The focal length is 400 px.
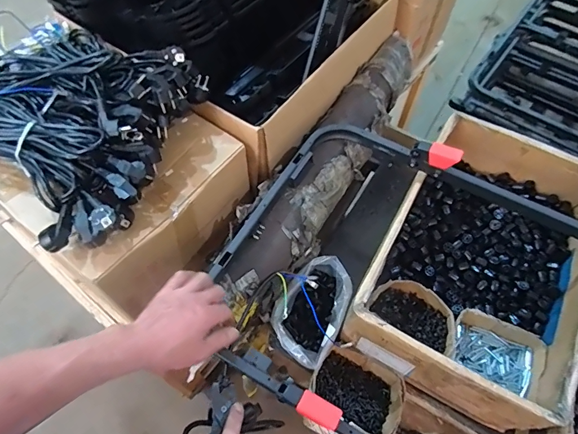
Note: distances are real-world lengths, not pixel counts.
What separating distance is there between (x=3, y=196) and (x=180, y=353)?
0.424 meters

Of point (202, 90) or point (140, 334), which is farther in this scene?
point (202, 90)

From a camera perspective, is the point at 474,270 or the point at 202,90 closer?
the point at 202,90

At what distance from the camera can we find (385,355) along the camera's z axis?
27.18 inches

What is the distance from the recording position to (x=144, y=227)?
0.626 m

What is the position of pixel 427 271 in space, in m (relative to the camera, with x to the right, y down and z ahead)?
(0.285, 0.114, 0.818)

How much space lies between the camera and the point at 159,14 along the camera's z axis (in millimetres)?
760

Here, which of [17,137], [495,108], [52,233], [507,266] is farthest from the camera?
[495,108]

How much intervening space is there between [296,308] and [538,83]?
5.986 ft

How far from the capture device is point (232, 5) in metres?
0.804

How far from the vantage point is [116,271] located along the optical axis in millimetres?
608

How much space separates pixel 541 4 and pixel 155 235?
2069 mm

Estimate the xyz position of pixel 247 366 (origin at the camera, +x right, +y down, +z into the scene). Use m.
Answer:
(-0.057, 0.207, 0.543)

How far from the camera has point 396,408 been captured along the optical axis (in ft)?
2.306

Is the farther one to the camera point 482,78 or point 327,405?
point 482,78

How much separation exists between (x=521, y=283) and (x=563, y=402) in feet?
0.893

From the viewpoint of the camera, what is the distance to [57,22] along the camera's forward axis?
87.4cm

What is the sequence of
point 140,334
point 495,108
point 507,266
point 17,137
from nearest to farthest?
point 140,334, point 17,137, point 507,266, point 495,108

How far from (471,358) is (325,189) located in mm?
420

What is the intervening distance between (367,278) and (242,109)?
41.2 centimetres

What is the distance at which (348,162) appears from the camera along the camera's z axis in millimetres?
782

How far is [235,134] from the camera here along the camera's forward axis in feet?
2.323

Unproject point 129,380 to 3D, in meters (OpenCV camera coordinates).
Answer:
(-0.546, 0.560, 1.350)
